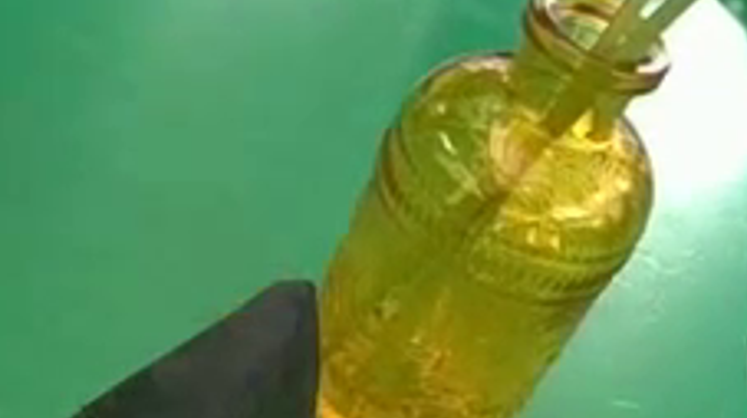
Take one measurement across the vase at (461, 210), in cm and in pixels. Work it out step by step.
Physical size ≈ 5.8 cm
Endpoints: (379, 151), (590, 303)
Apparent size = √((590 − 379)² + (303 − 151)²) = 260 px
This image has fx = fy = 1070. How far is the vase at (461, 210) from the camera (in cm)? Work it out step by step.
Depth = focal length × physical size ÷ apparent size = 1070 × 5.8 ÷ 260 = 23.9 cm
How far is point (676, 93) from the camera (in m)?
0.497
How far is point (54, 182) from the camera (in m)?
0.311
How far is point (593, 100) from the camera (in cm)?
22.4
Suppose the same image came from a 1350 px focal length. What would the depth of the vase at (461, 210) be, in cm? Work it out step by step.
Depth = focal length × physical size ÷ apparent size = 1350 × 5.8 ÷ 260 = 30.1 cm
